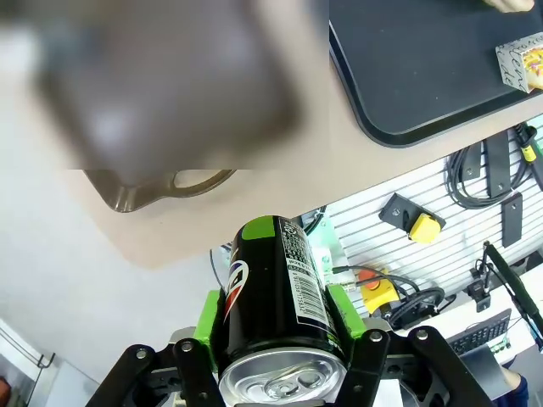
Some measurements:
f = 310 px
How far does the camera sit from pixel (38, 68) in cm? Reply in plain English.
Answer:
27.6 centimetres or so.
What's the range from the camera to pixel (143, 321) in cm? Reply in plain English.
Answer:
Around 198.1 centimetres.
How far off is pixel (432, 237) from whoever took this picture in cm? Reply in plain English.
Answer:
59.8 centimetres from the camera.
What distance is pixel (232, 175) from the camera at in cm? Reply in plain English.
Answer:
The depth is 38.7 centimetres.
